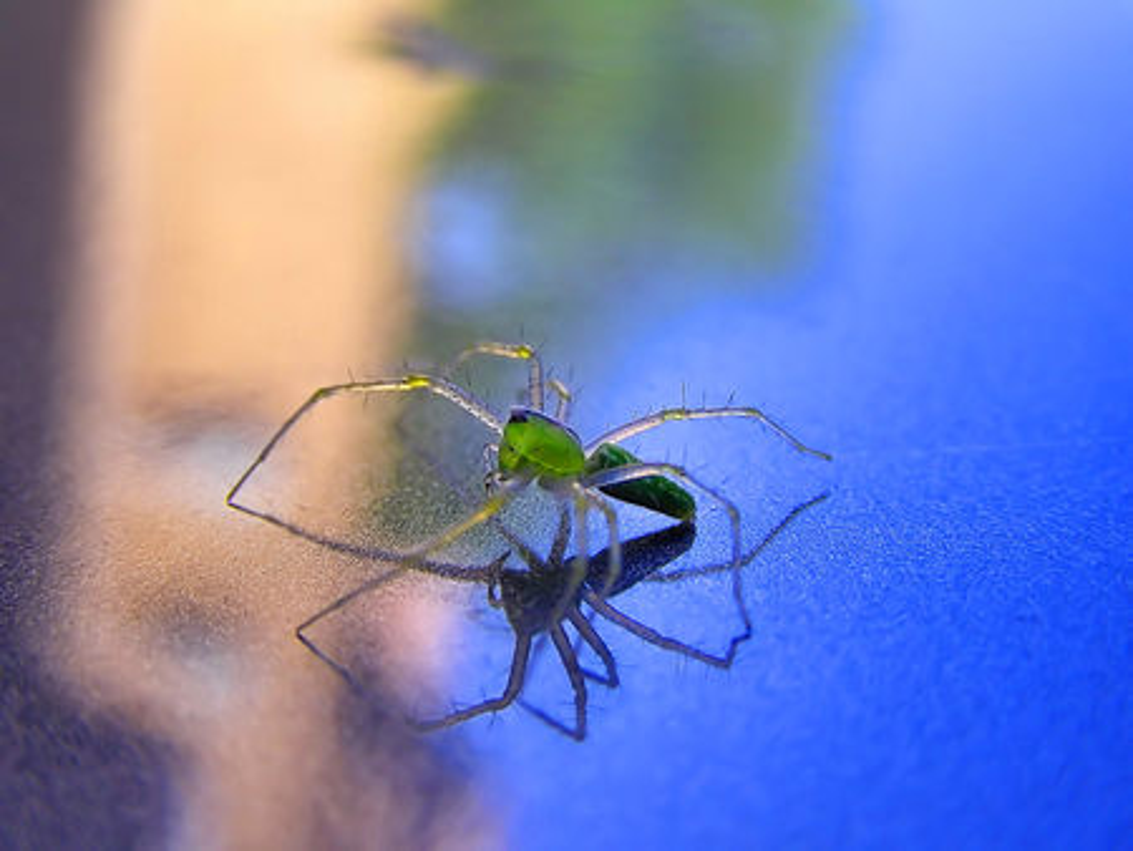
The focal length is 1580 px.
The green spider at (550, 464) appears at a camera distance of ten centimetres.
